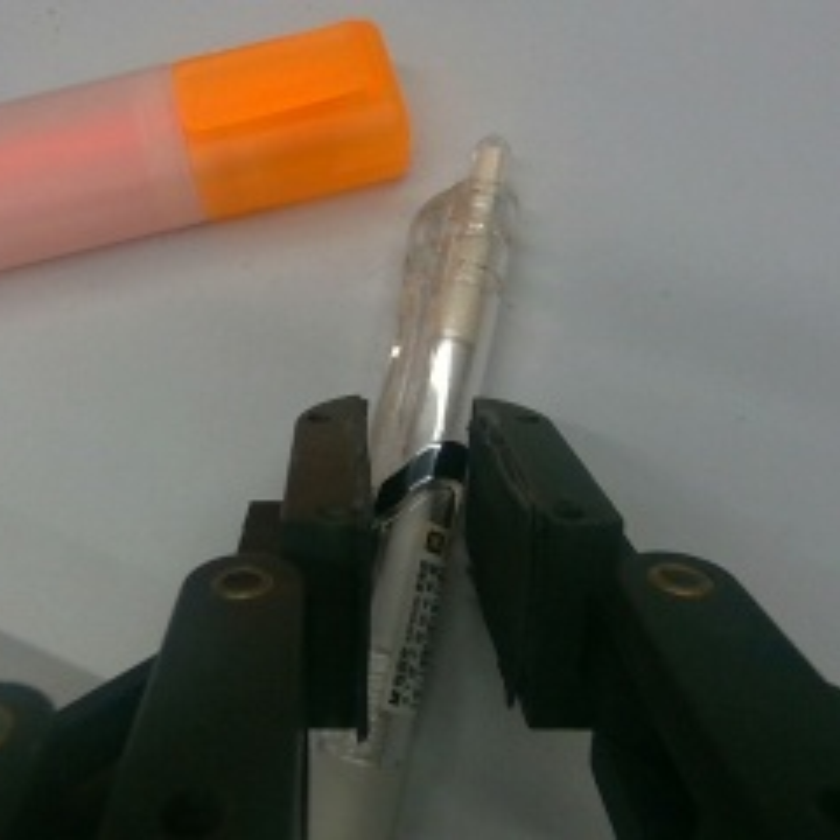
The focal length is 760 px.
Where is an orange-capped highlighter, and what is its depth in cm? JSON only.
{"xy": [257, 127], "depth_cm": 11.8}
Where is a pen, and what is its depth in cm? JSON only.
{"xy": [460, 229], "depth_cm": 10.6}
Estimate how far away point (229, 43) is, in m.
0.14
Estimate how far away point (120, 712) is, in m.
0.06
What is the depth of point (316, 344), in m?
0.12
